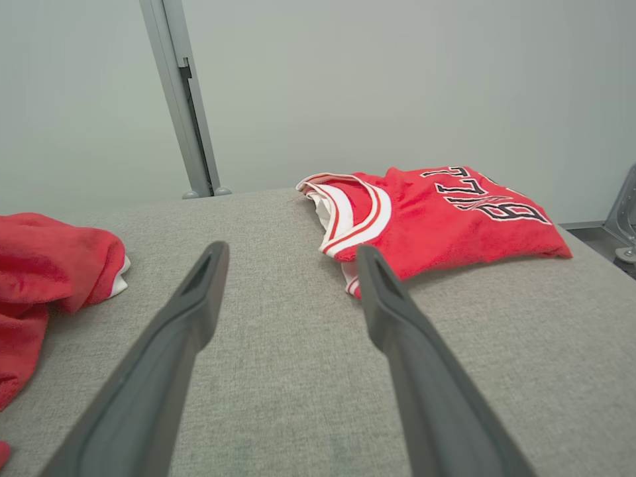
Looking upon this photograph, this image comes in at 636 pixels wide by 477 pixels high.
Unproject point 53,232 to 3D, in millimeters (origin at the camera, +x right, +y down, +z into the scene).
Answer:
(-175, -4, 199)

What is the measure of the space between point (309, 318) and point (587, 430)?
160 mm

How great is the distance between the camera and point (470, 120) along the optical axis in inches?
26.20

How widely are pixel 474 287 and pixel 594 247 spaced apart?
2.549 feet

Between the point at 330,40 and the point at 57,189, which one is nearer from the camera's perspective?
the point at 330,40

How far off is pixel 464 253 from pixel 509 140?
575 mm

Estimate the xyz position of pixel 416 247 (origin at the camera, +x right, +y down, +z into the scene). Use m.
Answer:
(0.075, 0.007, 0.252)

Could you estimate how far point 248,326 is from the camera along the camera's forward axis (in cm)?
21.9

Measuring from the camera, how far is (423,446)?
0.061 m

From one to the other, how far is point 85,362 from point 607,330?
342 mm

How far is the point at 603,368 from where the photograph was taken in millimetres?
195

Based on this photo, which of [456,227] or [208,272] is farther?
[456,227]

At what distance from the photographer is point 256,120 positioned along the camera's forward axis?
2.025 feet

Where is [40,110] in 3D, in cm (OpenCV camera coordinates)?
(-51.7, -23.8, 55.1)

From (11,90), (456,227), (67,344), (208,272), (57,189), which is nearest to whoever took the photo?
(208,272)

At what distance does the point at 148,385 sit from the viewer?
5.9cm

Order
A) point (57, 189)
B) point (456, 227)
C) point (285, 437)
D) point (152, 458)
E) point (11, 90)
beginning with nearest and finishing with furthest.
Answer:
point (152, 458)
point (285, 437)
point (456, 227)
point (11, 90)
point (57, 189)

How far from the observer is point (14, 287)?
0.570 ft

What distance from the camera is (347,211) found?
28.6cm

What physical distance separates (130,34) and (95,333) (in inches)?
20.88

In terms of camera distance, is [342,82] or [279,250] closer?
[279,250]

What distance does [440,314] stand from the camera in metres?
0.229

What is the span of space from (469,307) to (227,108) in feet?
1.785
